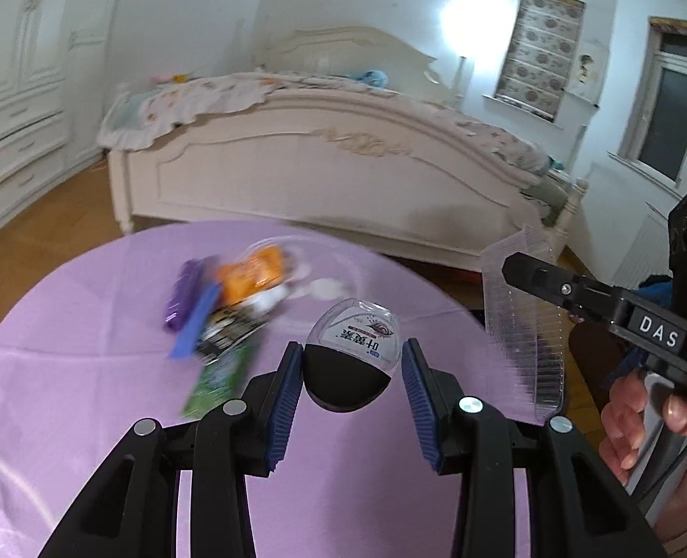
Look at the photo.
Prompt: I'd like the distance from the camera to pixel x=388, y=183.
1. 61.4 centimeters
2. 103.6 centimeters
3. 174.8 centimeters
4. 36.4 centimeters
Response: 2

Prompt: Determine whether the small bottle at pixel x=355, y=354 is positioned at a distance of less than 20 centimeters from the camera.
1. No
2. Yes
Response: 2

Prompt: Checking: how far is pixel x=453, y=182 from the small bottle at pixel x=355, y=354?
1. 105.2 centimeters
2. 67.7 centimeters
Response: 1

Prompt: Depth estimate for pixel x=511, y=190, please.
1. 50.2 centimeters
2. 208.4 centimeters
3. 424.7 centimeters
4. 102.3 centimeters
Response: 4

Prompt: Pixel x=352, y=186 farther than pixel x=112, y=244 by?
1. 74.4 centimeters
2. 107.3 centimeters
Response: 1

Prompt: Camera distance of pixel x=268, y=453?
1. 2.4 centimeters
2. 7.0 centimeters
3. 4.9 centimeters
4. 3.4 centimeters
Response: 2

